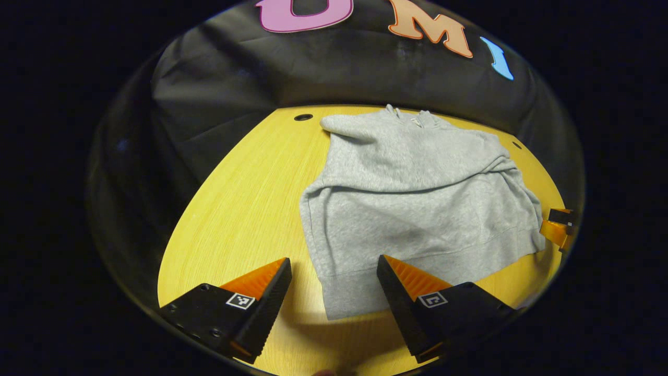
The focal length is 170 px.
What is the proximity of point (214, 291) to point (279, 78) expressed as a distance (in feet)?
1.909

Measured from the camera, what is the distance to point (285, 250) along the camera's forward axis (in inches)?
6.35

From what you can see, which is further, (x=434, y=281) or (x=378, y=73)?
(x=378, y=73)

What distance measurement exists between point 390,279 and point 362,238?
0.062 m

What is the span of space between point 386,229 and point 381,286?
6.6 cm

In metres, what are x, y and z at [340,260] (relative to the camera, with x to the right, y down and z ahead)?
(0.006, 0.074, 0.144)

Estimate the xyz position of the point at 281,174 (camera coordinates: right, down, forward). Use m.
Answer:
(-0.082, -0.030, 0.250)

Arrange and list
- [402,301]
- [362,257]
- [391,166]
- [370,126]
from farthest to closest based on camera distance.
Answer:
[370,126], [391,166], [362,257], [402,301]

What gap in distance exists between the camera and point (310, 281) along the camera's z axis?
136 millimetres

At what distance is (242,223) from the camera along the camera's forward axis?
188 mm

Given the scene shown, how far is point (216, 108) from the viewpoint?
0.395 m

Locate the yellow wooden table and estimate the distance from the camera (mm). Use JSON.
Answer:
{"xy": [245, 209], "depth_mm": 204}

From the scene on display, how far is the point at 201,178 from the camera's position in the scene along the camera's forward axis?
540 millimetres

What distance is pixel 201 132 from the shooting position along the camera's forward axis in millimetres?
421

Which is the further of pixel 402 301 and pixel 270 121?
pixel 270 121

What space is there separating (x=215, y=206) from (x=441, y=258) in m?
0.304

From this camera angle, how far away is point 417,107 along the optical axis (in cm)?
44.8

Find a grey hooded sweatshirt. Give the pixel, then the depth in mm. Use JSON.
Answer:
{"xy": [412, 193], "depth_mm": 192}

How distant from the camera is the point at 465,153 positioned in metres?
0.221
